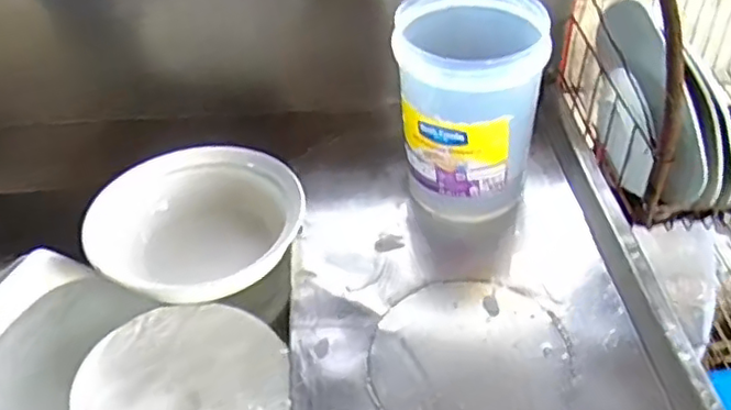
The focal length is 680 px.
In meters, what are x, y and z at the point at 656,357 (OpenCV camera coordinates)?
(0.278, 0.146, 0.637)

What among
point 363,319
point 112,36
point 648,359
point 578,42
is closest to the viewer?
point 648,359

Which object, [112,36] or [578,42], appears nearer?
[578,42]

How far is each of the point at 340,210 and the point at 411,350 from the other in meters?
0.209

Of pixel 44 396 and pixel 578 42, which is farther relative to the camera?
pixel 578 42

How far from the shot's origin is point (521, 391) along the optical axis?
2.098ft

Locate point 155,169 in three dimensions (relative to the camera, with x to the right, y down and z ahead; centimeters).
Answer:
(-24.0, -4.2, 81.2)

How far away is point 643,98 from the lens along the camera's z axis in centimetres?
70.3

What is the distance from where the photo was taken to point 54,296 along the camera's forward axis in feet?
2.401

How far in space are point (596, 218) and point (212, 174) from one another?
0.447 m

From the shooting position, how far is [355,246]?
778 millimetres

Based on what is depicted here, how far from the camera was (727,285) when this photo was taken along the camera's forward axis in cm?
113.2

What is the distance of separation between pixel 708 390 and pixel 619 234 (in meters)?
0.197

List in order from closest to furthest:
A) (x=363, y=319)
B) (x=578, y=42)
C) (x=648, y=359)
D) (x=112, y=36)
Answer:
(x=648, y=359) < (x=363, y=319) < (x=578, y=42) < (x=112, y=36)

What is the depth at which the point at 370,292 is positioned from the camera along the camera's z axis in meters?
0.731

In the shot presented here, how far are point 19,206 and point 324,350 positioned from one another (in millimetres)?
472

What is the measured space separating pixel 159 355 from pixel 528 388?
1.187ft

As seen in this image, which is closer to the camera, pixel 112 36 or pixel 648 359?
pixel 648 359

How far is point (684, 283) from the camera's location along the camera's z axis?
1.036 m

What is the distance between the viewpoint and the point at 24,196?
0.903 metres

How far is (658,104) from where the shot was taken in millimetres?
670

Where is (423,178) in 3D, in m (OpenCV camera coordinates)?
(0.068, -0.031, 0.786)

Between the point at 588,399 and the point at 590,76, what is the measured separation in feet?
1.345
